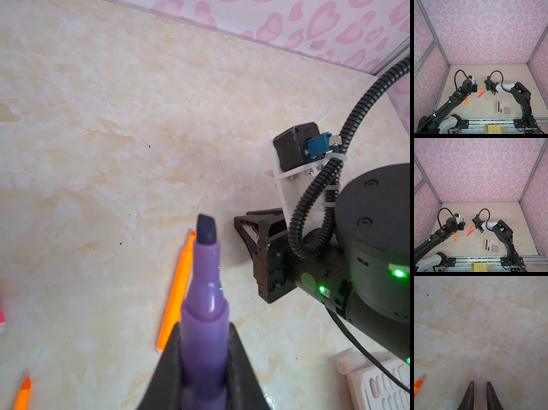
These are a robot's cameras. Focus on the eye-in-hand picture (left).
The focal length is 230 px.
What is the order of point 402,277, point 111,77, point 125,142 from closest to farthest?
point 402,277
point 125,142
point 111,77

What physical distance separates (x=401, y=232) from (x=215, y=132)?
28.5 centimetres

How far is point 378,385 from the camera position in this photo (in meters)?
0.278

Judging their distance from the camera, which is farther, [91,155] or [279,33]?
[279,33]

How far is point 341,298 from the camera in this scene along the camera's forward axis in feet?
0.559

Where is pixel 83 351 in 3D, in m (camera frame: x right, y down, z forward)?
(-0.108, 0.122, 0.204)

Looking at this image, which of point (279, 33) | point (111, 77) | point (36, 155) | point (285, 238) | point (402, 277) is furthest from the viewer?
point (279, 33)

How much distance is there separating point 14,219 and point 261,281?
0.244 m

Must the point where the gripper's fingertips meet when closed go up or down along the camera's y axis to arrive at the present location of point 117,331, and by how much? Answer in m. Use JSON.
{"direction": "down", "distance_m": 0.062}

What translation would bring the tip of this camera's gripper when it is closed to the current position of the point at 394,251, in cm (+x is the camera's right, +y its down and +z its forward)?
(8.4, -3.2, 0.6)

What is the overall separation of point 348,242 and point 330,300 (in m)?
0.083

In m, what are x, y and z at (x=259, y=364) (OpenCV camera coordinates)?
(0.061, 0.167, 0.258)

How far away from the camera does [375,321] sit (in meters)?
0.153

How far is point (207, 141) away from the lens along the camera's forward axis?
1.121 ft

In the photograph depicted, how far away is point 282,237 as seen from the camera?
0.204 metres

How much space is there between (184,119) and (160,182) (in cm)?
10.6

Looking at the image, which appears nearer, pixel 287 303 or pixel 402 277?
pixel 402 277

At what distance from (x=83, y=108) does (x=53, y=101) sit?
3.3 cm

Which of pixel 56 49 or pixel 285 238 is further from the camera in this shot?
pixel 56 49

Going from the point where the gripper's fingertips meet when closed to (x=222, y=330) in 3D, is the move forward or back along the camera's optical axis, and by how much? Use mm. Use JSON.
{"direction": "back", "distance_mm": 29}

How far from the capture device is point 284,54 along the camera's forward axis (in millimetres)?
513

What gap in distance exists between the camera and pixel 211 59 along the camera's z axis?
41.1cm

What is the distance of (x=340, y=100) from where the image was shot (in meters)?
0.535

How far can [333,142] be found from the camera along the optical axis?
6.35 inches

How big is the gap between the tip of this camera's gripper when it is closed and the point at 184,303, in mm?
37

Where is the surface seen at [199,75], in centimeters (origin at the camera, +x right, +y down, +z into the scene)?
(-1.0, -20.4, 38.5)

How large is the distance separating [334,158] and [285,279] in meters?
0.117
